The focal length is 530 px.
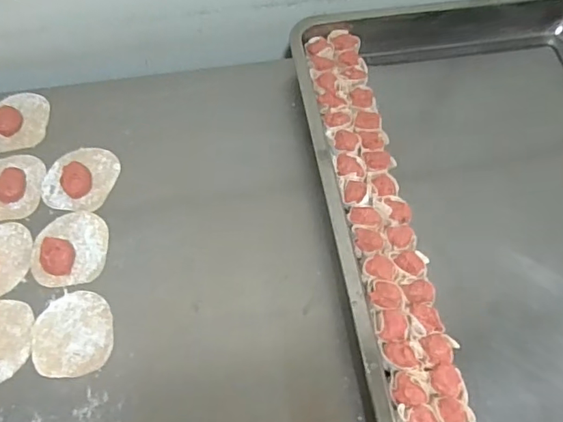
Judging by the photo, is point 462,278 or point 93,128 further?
point 93,128

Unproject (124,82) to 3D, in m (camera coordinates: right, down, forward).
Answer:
(-0.200, -0.164, 0.668)

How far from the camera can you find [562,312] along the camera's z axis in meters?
0.560

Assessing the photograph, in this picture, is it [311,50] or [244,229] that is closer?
[244,229]

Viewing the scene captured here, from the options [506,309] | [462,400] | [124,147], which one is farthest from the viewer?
[124,147]

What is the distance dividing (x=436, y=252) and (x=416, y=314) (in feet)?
0.348

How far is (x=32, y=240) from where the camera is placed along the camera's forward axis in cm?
55.7

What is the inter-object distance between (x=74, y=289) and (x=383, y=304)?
309 millimetres

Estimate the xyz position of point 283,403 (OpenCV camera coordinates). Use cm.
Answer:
(0.1, 17.9, 49.5)

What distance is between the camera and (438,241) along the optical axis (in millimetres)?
595

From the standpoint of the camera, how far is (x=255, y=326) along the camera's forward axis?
1.721ft

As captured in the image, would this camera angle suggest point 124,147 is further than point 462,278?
Yes

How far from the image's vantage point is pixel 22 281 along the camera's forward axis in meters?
0.537

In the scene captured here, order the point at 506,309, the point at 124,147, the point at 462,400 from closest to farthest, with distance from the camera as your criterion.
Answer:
1. the point at 462,400
2. the point at 506,309
3. the point at 124,147

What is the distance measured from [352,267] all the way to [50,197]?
0.342 m

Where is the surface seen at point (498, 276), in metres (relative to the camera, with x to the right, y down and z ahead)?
(0.223, 0.067, 0.562)

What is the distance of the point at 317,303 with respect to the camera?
536 millimetres

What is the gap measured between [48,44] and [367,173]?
0.422 m

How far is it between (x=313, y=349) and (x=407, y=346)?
0.090 m

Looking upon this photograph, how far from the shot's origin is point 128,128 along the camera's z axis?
62.7 cm

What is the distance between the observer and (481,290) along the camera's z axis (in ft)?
1.821

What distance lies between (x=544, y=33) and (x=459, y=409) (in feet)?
1.697

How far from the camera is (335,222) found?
0.526m
